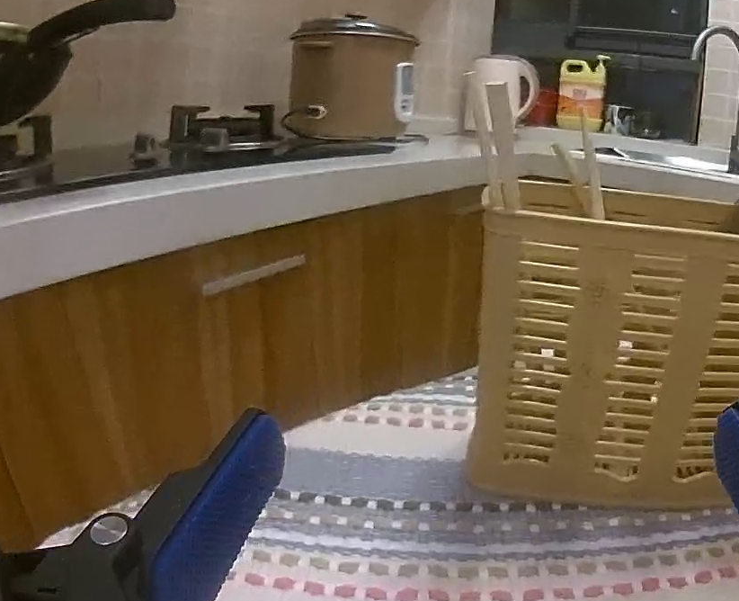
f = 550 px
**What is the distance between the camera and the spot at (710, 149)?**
approximately 1.324 meters

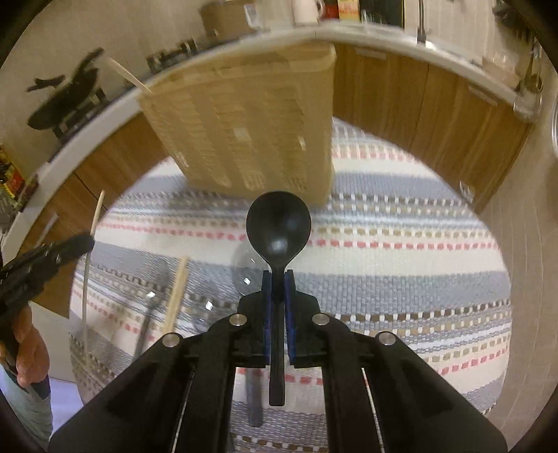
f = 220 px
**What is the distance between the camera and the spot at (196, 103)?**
approximately 0.144 meters

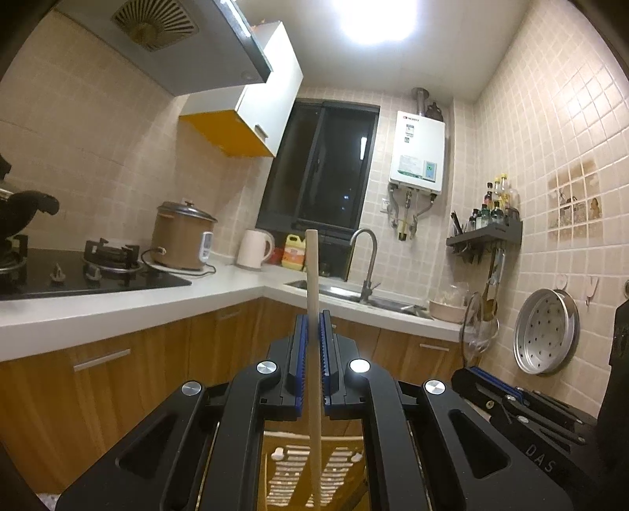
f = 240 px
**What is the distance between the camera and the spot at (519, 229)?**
approximately 0.719 meters

